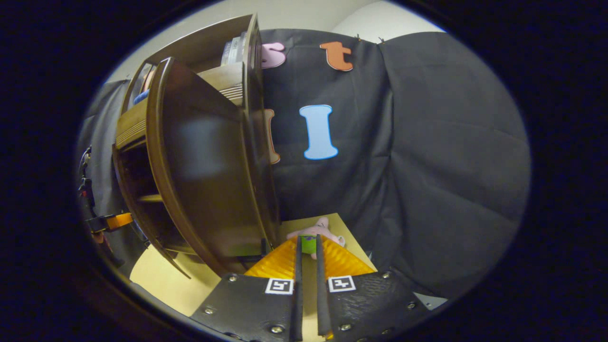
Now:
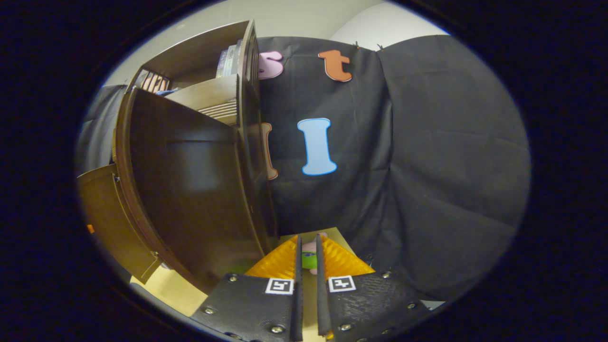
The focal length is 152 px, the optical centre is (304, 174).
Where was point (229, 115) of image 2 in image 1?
[236, 97]
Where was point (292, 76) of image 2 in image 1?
[294, 66]
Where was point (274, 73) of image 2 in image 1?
[277, 62]
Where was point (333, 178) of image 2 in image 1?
[334, 163]
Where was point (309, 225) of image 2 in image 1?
[310, 211]
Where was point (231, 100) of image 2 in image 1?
[237, 85]
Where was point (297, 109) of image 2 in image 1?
[299, 96]
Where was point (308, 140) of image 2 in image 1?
[310, 126]
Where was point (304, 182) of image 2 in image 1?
[306, 166]
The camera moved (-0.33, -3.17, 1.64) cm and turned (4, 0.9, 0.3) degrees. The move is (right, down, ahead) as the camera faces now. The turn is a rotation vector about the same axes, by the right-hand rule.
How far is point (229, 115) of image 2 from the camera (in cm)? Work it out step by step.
Same point in image 1: (236, 97)
Lens distortion: too large to triangulate
Depth ~ 25.1 cm
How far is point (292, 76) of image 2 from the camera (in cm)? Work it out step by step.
Same point in image 1: (294, 66)
Lens distortion: too large to triangulate
Depth ~ 59.1 cm
